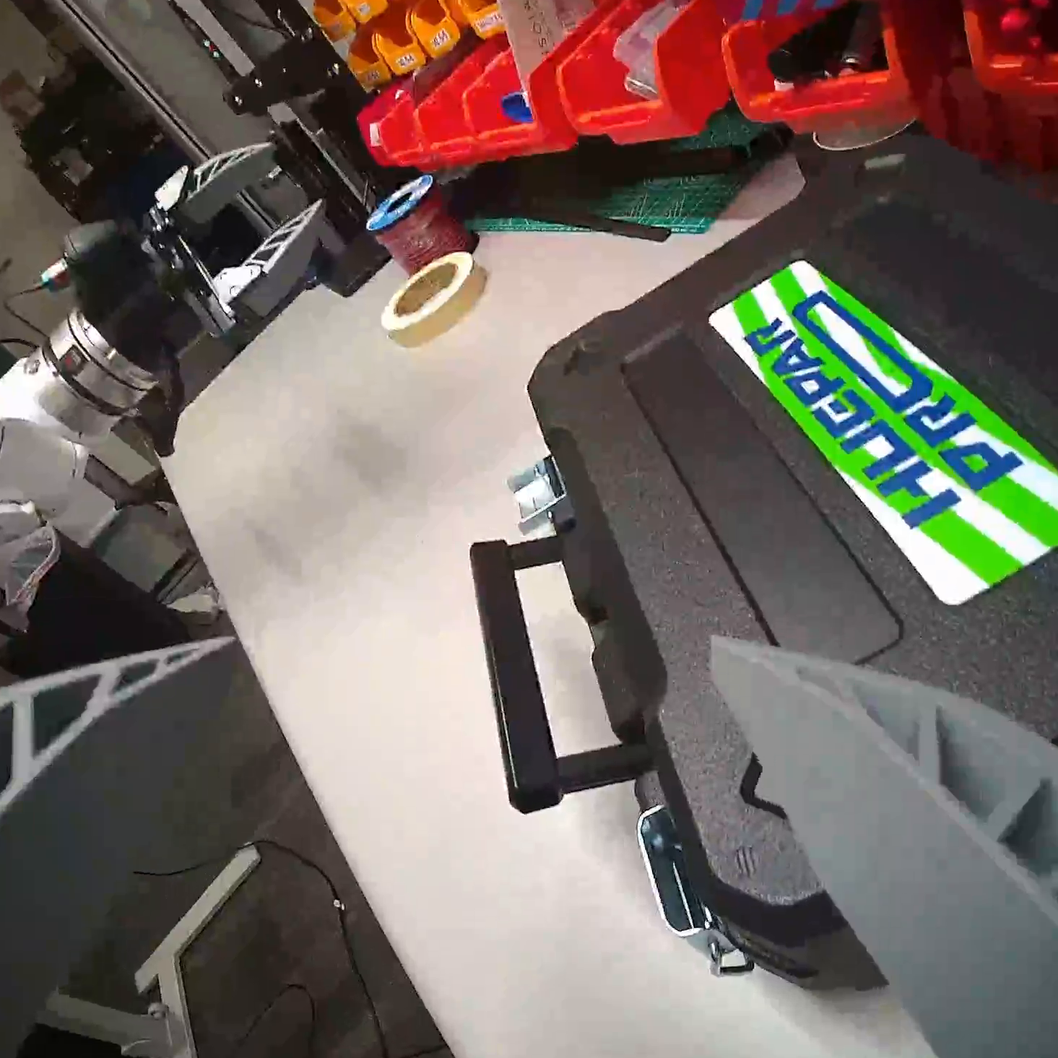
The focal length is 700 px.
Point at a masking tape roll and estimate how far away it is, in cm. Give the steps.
Location: (450, 284)
Endpoints: (388, 335), (478, 264)
Size in the image = √((478 − 388)² + (335 − 264)²) = 115 px
Physical size ≈ 11.1 cm
Depth = focal length × physical size / size in the image = 700 × 11.1 / 115 = 67.6 cm
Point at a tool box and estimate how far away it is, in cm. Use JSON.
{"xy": [924, 433], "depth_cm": 18.5}
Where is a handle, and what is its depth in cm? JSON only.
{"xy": [539, 776], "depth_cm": 22.0}
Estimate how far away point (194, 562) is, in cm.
272.0
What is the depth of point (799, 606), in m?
0.177
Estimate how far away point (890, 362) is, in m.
0.208
